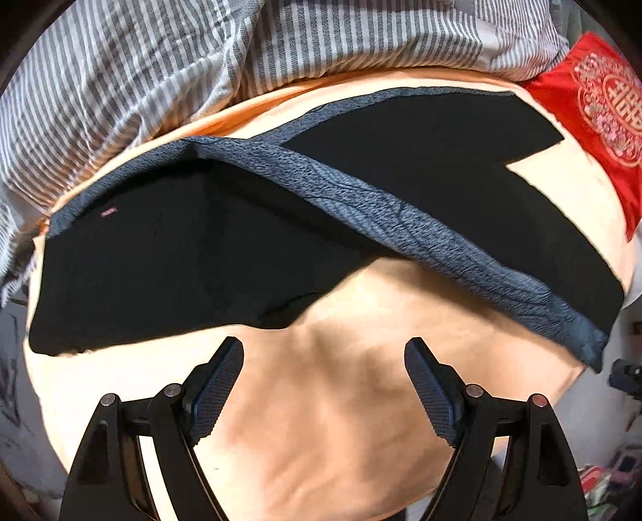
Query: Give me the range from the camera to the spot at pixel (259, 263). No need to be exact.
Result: 18 cm
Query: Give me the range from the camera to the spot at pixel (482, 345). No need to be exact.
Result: 16 cm
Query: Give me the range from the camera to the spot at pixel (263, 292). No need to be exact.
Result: 18 cm
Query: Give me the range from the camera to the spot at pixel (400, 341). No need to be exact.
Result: 17 cm
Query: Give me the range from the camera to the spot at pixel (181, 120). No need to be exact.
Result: 22 cm
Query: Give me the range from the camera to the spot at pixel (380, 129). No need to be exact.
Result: 23 cm
